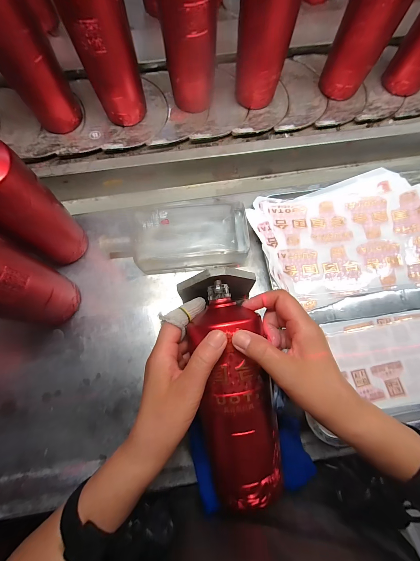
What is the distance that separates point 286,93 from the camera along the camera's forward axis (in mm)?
473

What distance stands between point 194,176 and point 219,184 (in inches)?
1.98

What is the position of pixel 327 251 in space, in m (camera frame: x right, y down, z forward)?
(0.194, -0.048, 0.405)

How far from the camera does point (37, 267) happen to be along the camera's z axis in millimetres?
296

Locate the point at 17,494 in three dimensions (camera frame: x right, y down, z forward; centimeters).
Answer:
(-24.7, 27.3, 31.3)

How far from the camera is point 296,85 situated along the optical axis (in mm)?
479

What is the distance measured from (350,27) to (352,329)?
1.534ft

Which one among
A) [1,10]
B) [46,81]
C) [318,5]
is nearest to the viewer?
[1,10]

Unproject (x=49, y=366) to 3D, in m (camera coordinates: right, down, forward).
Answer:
(-0.236, 0.127, 0.362)

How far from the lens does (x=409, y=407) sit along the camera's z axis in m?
0.34

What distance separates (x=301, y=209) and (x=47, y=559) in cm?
51.7

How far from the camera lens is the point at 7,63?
342mm

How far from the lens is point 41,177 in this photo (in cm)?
40.3

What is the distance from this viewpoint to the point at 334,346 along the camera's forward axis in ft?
1.18

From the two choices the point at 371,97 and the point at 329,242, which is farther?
the point at 371,97

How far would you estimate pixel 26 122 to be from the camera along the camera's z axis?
0.47 metres

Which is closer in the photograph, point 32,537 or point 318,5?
point 32,537

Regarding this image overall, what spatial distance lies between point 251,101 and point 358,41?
177 mm

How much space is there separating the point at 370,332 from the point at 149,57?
652 mm

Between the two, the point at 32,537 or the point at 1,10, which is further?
the point at 1,10

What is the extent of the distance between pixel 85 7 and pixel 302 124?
35.8 centimetres

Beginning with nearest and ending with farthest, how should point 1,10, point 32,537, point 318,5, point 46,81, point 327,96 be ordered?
point 32,537
point 1,10
point 46,81
point 327,96
point 318,5

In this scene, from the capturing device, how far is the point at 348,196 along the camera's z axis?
1.399 ft
